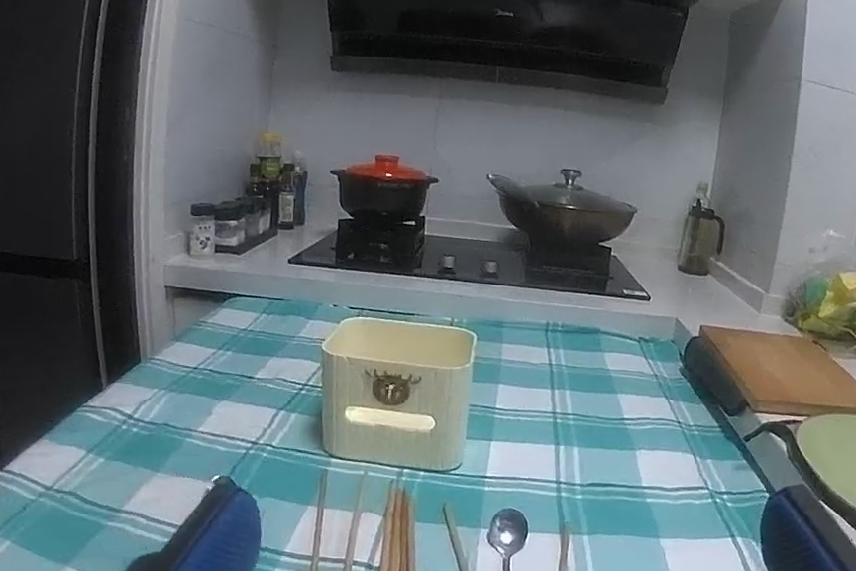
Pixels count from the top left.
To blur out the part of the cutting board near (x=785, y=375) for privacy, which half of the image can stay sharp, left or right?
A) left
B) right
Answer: A
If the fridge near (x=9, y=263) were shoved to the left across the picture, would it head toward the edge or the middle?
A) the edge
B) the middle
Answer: A
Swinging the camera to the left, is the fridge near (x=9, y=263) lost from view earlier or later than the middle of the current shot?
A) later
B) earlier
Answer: A
